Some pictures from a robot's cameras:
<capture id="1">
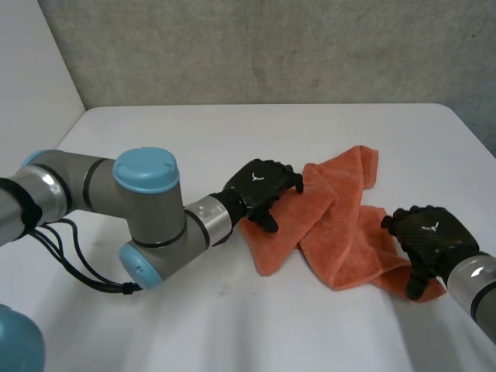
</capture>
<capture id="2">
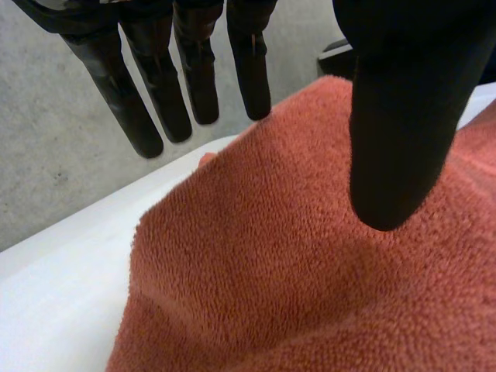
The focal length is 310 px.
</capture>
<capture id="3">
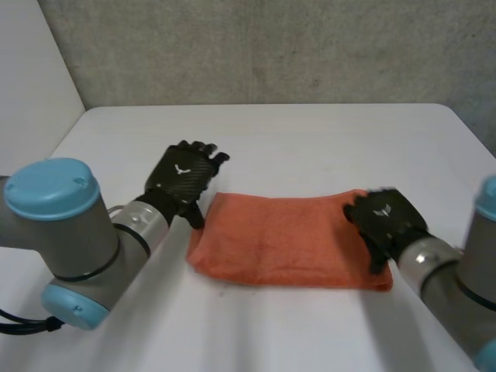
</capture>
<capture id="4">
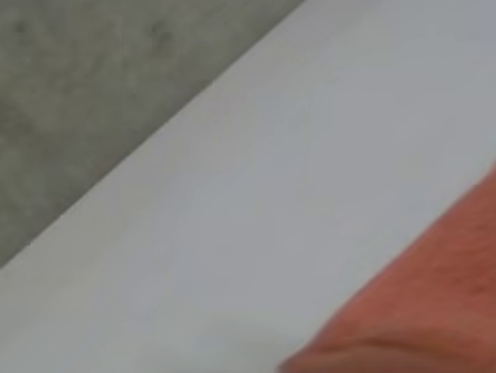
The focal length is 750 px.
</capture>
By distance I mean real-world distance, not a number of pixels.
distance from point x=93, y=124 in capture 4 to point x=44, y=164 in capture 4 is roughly 61 mm
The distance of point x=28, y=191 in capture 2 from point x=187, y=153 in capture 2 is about 386 mm.
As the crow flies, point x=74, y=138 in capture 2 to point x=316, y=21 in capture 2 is 1497 mm.
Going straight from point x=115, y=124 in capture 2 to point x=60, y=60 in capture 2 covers 152 mm.
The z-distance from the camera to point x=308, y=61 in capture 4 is 642 mm.
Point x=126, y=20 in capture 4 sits 713 mm from the camera.
